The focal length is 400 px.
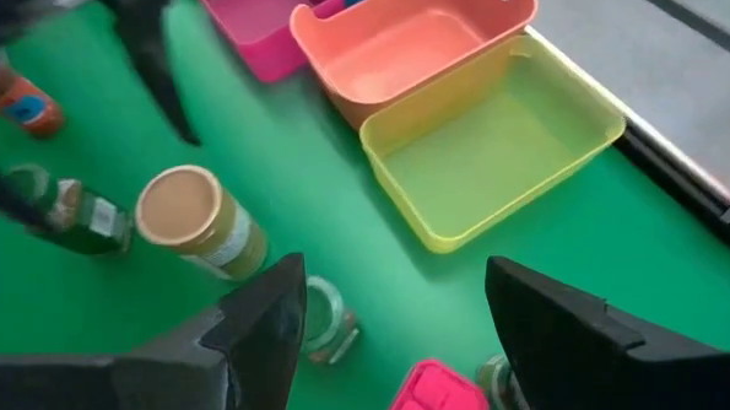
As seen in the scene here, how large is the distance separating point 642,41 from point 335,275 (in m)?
1.65

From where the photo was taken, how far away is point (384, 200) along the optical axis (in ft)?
1.24

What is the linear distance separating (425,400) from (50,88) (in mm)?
533

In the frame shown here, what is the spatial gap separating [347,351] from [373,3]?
341 millimetres

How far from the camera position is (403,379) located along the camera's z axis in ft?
1.03

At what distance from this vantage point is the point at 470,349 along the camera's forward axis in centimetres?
31.9

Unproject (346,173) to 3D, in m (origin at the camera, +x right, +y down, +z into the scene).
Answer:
(-0.018, -0.030, 0.391)

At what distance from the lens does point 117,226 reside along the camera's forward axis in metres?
0.36

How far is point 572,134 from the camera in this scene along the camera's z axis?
0.36 meters

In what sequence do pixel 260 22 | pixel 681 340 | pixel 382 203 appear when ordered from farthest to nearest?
pixel 260 22 > pixel 382 203 > pixel 681 340

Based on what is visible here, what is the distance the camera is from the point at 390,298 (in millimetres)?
339

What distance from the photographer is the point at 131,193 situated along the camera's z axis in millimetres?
400

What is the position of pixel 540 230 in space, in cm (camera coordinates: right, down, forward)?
(15.4, 2.2, 35.3)

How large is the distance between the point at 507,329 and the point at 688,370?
0.156 ft

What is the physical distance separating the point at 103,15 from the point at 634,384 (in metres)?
0.65

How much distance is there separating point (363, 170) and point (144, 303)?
0.765ft

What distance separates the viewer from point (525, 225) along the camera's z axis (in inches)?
14.02

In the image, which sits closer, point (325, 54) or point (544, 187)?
point (544, 187)

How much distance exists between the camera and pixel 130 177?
40.8 cm

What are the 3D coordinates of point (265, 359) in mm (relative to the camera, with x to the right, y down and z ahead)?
(-19, 29, 75)

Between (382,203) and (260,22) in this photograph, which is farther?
(260,22)

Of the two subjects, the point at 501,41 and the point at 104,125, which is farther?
the point at 104,125

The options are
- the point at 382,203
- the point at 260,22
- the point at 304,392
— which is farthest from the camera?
the point at 260,22
